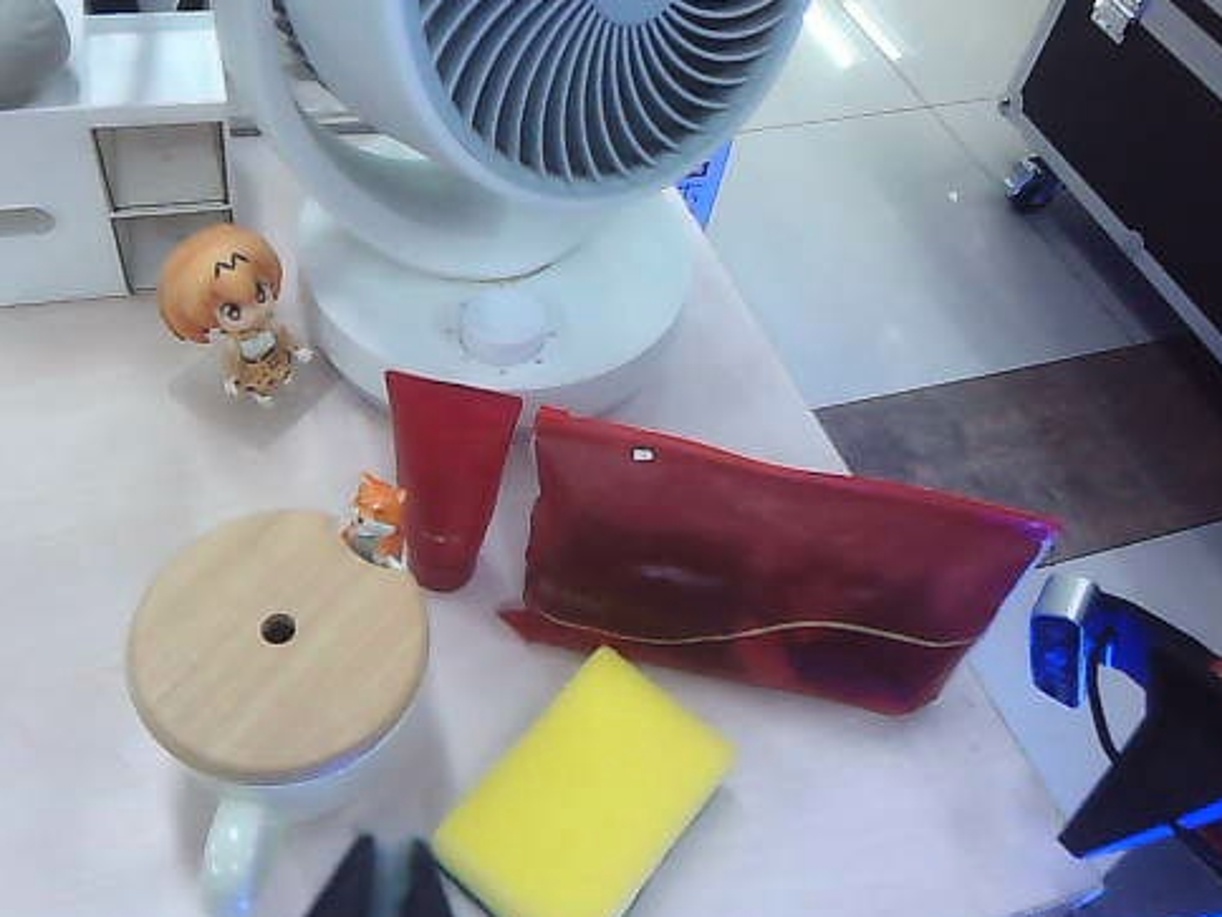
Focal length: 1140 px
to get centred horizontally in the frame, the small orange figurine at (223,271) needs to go right.
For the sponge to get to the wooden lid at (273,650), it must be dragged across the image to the left.
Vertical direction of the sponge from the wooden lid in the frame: down
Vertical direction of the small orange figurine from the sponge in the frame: up
